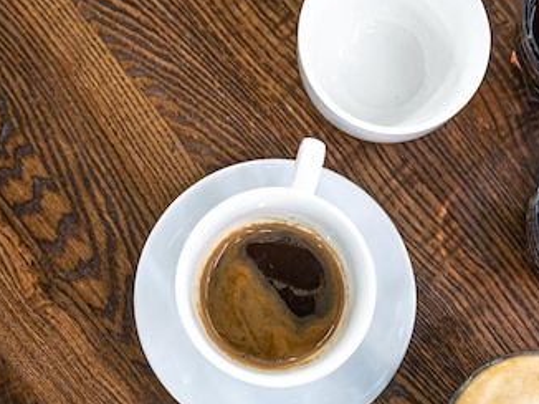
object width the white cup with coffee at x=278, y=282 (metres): 0.094
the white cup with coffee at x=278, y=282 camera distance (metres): 0.690
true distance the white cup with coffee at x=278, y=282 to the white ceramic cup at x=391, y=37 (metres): 0.129
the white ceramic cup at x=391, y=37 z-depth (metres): 0.695
